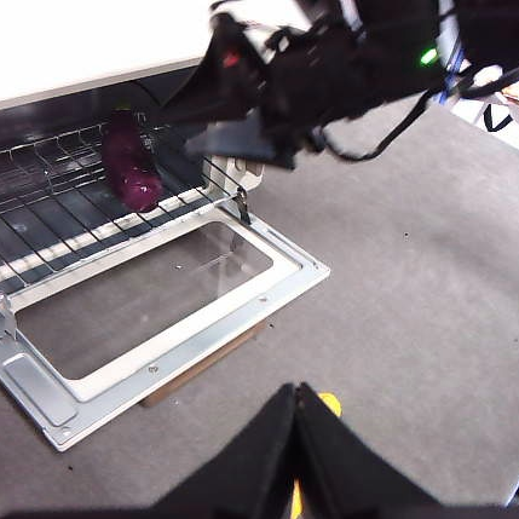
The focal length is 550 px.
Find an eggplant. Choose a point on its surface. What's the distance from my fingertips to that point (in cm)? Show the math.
Where the fingertips would meet: pixel (298, 422), depth ≈ 12.3 cm
Eggplant: pixel (131, 169), depth ≈ 52.3 cm
Ahead = object depth − fingertip depth = 52.3 − 12.3 = 40.0 cm
Right of the fingertips ≈ -15.6 cm
Down from the fingertips ≈ -14.5 cm
Total distance = √(ahead² + right² + down²) = √(40.0² + (-15.6)² + (-14.5)²) = 45.3 cm
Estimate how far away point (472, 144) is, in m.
0.905
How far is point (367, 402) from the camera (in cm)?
49.7
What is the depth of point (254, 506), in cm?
7.9
